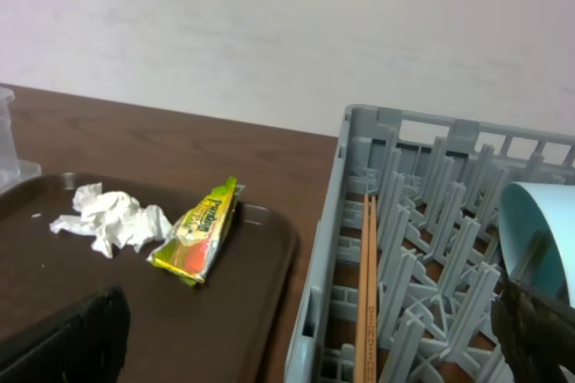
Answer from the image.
(1) Give the lateral move that would center the gripper on the yellow-green snack wrapper at (184,255). Tell me briefly.
Solution: About 0.106 m left.
(2) how far the tissue at (122,223) from gripper fingers
Tell me briefly.
Solution: The fingertips are 0.313 m from the tissue at (122,223).
(3) How far forward is the yellow-green snack wrapper at (184,255), measured from the fingertips along where the gripper points? Tell me briefly.
Solution: Estimated 0.195 m.
